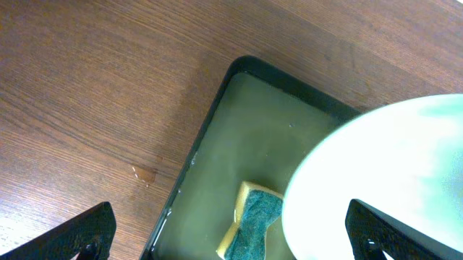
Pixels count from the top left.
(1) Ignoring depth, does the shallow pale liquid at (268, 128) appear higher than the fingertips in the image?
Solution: yes
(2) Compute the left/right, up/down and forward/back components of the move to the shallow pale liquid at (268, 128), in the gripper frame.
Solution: 4.6 cm to the right; 6.1 cm down; 20.6 cm forward
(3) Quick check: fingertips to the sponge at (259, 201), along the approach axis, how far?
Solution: 13.6 cm
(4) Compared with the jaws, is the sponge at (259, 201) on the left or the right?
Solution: right
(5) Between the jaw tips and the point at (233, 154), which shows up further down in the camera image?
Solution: the jaw tips
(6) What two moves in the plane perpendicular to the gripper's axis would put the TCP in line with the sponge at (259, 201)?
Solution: 3.1 cm to the right; 12.1 cm down
